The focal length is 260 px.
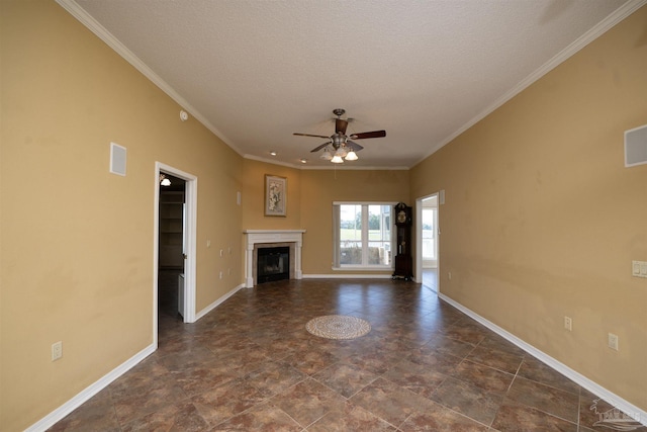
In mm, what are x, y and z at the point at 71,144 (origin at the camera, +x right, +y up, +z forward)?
(-1834, 522, 1895)

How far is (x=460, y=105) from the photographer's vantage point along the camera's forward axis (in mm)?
3348

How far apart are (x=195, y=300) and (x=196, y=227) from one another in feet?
3.44

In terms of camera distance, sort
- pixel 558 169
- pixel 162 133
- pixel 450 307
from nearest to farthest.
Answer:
pixel 558 169, pixel 162 133, pixel 450 307

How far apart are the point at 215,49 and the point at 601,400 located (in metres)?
4.27

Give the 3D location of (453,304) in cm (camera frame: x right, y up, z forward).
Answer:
(222, -150, 445)

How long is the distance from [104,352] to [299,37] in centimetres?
311

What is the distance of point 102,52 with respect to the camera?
214 cm

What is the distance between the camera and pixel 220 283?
4.57 metres

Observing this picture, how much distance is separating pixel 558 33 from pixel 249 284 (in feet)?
19.3

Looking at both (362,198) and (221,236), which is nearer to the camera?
(221,236)

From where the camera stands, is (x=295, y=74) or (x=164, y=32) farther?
(x=295, y=74)

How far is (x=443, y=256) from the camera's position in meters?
4.84

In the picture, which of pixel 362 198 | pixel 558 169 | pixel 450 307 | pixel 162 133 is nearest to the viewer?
pixel 558 169

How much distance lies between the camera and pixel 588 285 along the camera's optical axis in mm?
2205

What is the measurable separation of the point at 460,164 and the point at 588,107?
2015mm

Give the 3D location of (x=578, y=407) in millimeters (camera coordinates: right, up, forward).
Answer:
(1915, -1433, 1954)

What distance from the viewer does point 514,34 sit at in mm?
2111

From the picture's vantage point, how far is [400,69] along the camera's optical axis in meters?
2.56

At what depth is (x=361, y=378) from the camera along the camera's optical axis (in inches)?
92.0

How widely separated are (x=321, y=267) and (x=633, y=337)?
5.48m

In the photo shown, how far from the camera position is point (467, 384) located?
7.36 ft

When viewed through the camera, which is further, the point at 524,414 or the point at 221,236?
the point at 221,236
